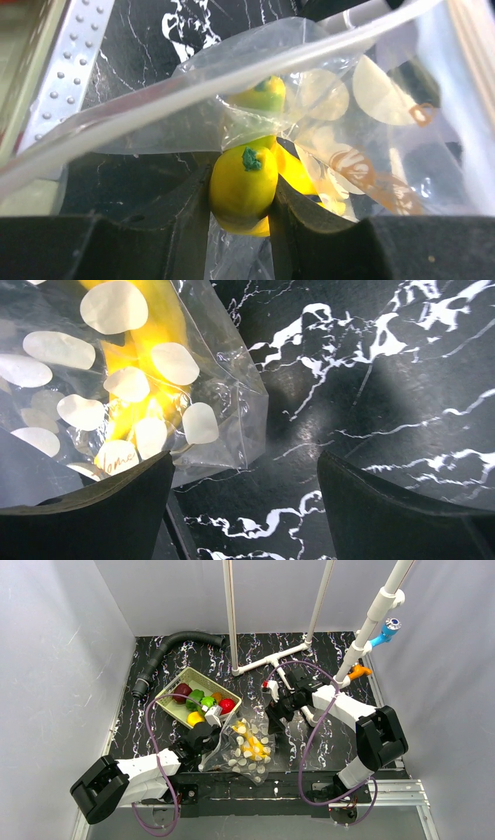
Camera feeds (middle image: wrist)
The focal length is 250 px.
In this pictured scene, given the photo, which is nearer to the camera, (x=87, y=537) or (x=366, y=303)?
(x=87, y=537)

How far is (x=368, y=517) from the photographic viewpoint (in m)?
0.086

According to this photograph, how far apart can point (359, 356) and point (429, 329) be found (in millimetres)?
44

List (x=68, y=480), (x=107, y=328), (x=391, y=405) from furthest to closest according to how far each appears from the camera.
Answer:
(x=68, y=480)
(x=391, y=405)
(x=107, y=328)

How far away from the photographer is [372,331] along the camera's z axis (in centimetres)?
17.4

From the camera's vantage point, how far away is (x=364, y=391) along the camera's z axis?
0.184 meters

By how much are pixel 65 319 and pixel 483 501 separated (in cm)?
29.0

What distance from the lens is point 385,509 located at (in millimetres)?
76

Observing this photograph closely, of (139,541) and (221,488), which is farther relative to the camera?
(221,488)

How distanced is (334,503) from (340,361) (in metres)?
0.111

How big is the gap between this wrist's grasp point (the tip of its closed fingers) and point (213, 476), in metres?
0.115

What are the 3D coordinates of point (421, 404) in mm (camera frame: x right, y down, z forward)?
(118, -13, 170)

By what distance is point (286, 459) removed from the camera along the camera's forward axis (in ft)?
0.719

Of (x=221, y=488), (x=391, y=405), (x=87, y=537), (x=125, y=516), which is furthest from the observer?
(x=221, y=488)

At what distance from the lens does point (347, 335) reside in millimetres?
181

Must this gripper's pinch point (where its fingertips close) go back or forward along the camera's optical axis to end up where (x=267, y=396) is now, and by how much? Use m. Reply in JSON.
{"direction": "forward", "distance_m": 0.065}

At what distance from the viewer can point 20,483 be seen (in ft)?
1.396

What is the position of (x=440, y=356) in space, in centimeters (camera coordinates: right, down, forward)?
(12.4, -4.3, 16.1)

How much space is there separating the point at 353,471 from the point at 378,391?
95mm

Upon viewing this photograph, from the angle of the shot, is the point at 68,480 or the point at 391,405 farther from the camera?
the point at 68,480

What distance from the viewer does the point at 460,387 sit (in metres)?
0.160

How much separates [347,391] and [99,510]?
0.172m

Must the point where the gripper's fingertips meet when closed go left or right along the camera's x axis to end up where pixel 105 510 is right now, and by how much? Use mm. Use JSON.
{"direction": "left", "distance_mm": 36}

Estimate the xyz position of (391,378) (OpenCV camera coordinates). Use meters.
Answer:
(0.099, -0.031, 0.175)

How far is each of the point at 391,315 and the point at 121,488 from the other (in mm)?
187

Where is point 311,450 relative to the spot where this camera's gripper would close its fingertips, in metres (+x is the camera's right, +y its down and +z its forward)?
(0.060, 0.005, 0.059)

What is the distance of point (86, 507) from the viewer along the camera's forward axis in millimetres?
68
